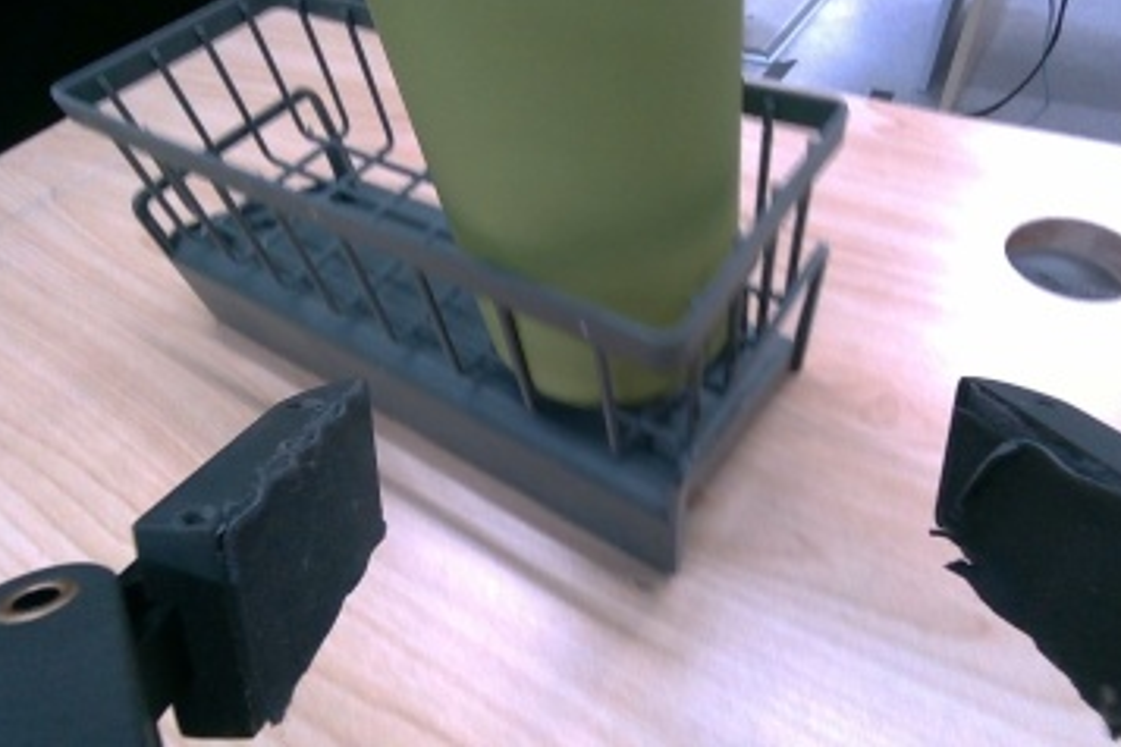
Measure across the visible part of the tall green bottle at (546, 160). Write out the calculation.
Real span: about 6.3 cm
Edges: (428, 160), (736, 160)
Span in pixels = 736 - 428 = 308 px
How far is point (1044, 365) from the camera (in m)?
0.24
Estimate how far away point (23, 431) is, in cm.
26.5
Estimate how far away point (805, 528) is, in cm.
20.8
